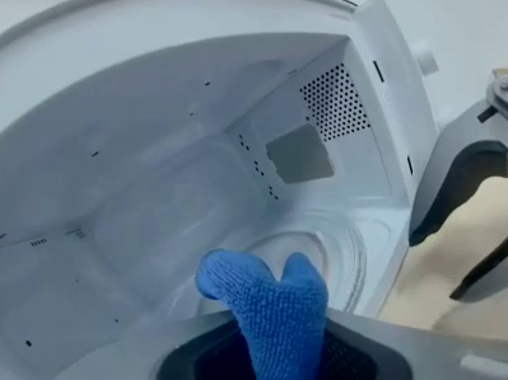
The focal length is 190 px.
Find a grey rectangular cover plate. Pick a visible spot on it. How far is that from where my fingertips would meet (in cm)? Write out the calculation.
Where the fingertips would meet: pixel (294, 301), depth ≈ 11.0 cm
Grey rectangular cover plate: pixel (299, 154), depth ≈ 25.1 cm
Ahead = object depth − fingertip depth = 25.1 − 11.0 = 14.1 cm
Right of the fingertips ≈ 1.6 cm
Down from the fingertips ≈ -13.2 cm
Distance = √(ahead² + right² + down²) = √(14.1² + 1.6² + (-13.2)²) = 19.4 cm
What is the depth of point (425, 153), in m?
0.17
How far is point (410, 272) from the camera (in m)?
0.18
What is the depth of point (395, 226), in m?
0.18
